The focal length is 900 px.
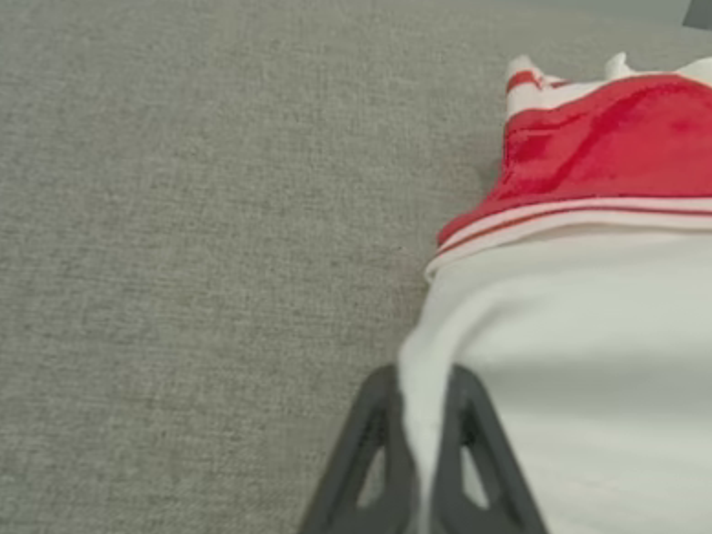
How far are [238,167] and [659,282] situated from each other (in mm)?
130

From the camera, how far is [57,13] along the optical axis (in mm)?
304

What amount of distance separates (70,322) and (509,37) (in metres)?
0.210

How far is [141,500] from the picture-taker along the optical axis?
15.9 centimetres

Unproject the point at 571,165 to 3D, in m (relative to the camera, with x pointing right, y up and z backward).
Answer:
(0.056, 0.026, -0.230)

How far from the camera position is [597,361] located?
0.431 ft

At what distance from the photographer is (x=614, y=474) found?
0.129m

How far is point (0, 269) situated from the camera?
7.90 inches

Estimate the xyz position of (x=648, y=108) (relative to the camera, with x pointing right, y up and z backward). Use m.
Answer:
(0.081, 0.043, -0.247)

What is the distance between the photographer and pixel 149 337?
189mm

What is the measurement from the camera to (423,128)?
26.9 cm

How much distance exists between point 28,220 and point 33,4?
0.410ft

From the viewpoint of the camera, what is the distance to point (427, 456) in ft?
0.295

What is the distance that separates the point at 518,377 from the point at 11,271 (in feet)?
0.408

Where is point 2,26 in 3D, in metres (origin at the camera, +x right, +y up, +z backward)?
(-0.111, 0.076, -0.292)

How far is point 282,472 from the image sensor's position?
0.167 meters

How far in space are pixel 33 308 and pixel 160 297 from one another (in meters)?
0.026
